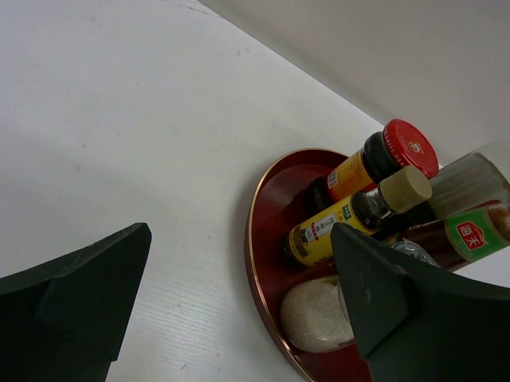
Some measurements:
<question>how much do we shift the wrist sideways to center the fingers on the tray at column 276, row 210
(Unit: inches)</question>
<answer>From here, 1.4in right.</answer>
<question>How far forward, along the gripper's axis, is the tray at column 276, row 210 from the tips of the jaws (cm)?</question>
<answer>Estimated 12.7cm.</answer>
